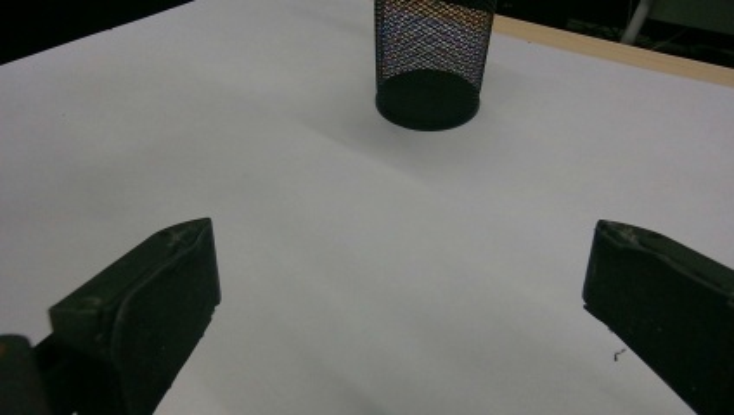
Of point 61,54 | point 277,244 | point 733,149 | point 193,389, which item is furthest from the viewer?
point 61,54

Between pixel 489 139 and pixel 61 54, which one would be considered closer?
pixel 489 139

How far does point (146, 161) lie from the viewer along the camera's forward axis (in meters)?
0.270

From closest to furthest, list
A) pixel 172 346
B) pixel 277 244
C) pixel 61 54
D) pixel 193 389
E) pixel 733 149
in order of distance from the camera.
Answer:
1. pixel 172 346
2. pixel 193 389
3. pixel 277 244
4. pixel 733 149
5. pixel 61 54

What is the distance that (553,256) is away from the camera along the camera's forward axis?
7.81 inches

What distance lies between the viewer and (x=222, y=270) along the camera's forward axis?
0.666ft

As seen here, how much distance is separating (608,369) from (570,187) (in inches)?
4.39

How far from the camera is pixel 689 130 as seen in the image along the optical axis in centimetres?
26.4

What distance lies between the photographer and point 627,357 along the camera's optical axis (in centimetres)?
16.2

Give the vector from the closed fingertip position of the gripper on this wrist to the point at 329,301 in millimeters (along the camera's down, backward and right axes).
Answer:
(41, -75, -27)

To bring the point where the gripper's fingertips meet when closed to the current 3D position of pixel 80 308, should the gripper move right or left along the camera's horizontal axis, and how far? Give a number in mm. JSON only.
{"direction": "left", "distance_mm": 48}

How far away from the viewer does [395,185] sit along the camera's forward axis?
24.0 centimetres

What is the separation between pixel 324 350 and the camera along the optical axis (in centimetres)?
17.1

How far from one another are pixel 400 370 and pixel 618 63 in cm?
37.4

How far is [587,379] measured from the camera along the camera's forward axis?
157mm

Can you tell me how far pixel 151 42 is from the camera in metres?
0.411

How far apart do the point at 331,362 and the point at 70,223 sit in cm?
18.9

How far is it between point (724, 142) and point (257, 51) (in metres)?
0.396

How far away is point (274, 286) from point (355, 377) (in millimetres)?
63

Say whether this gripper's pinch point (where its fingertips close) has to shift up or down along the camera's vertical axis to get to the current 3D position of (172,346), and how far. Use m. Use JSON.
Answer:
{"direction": "down", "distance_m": 0.018}

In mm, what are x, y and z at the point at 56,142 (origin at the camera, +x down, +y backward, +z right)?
(-50, -291, -241)

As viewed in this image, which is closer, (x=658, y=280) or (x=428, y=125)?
(x=658, y=280)

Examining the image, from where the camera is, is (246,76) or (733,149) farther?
(246,76)

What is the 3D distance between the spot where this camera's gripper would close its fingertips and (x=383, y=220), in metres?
0.109

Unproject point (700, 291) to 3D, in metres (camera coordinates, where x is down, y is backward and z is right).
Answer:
(0.014, -0.064, 0.057)

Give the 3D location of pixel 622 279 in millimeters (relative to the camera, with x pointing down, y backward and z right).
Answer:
(15, -78, 53)

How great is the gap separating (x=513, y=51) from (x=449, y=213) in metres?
0.226
